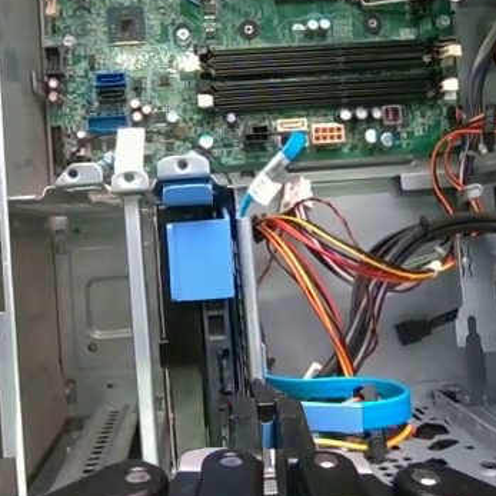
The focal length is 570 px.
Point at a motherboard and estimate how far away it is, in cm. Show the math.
Position in the image: (209, 17)
Endpoints: (43, 11), (450, 11)
Size in pixels = 450 − 43 = 407 px
True size ≈ 24.5 cm
Distance from the camera = focal length × true size / size in pixels = 570 × 24.5 / 407 = 34.3 cm
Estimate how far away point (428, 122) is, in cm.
34.2
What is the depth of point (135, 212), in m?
0.192
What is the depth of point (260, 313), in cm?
34.2
